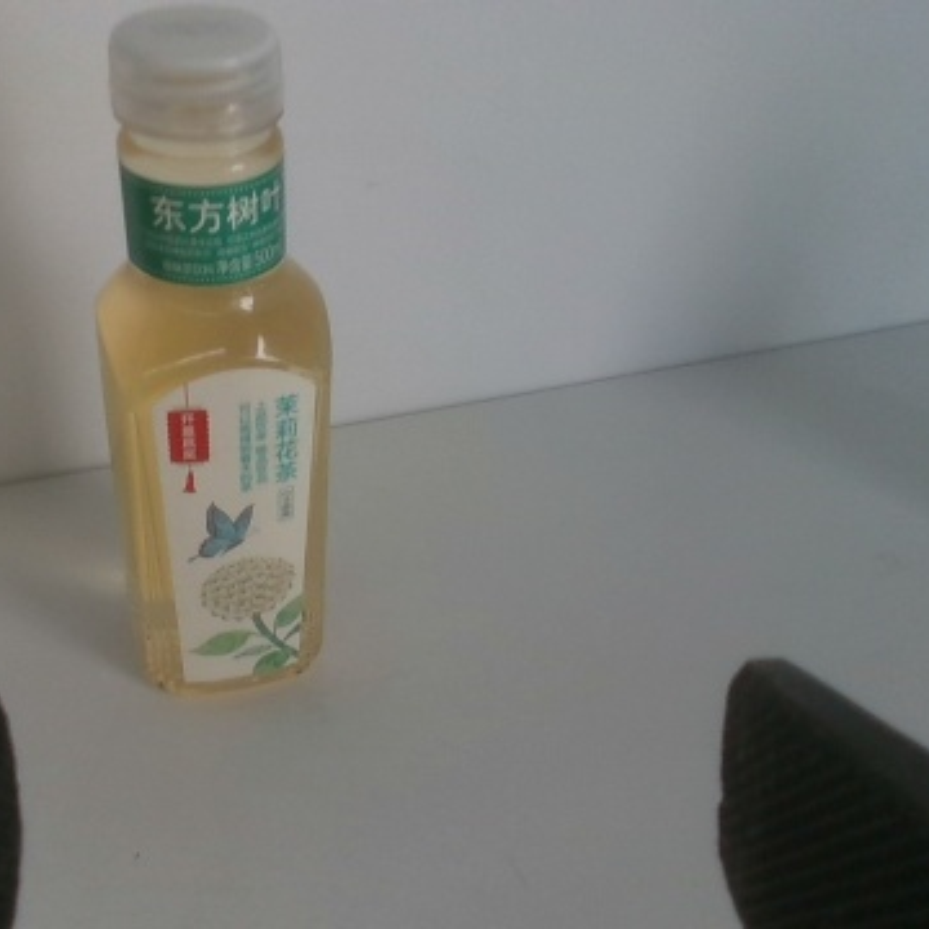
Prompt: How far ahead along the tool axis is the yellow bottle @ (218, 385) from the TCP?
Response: 0.179 m

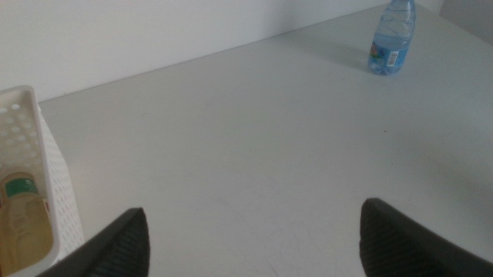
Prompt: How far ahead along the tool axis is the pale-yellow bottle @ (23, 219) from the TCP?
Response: 0.225 m

